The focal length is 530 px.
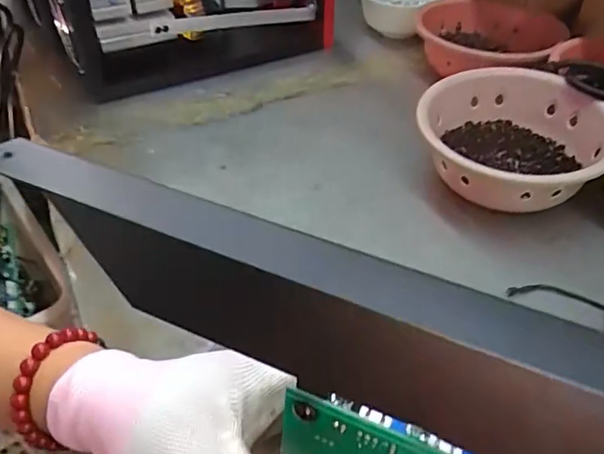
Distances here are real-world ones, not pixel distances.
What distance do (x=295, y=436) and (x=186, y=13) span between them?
0.640 meters

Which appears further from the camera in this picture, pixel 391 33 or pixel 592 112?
pixel 391 33

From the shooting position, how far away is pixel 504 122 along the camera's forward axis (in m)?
0.552

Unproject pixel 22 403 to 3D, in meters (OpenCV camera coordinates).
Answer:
(-0.129, 0.082, 0.247)

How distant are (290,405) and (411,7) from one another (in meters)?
0.725

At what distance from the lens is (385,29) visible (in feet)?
2.532

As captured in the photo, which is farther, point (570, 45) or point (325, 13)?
point (325, 13)

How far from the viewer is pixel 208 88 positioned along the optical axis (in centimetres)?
67.3

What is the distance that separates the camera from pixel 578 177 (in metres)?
0.431

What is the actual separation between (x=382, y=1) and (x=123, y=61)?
38.4cm

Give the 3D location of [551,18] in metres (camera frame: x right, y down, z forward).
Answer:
(0.345, -0.288, 0.716)

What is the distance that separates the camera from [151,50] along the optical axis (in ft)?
2.226

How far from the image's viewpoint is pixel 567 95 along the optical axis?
0.521 meters

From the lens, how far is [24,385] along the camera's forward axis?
24.6cm

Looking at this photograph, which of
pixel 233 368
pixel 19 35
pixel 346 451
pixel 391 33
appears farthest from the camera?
pixel 391 33

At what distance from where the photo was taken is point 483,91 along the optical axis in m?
0.552

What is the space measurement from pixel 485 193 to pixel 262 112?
27.7cm

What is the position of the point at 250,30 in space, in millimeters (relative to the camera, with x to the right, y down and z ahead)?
(-72, -277, 743)

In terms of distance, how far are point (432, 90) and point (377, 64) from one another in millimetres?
218

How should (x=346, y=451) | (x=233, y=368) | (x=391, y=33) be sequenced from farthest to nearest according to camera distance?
1. (x=391, y=33)
2. (x=233, y=368)
3. (x=346, y=451)

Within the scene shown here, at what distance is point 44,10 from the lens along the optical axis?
0.684 m

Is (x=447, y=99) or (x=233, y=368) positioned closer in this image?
(x=233, y=368)

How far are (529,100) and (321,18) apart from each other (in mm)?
331
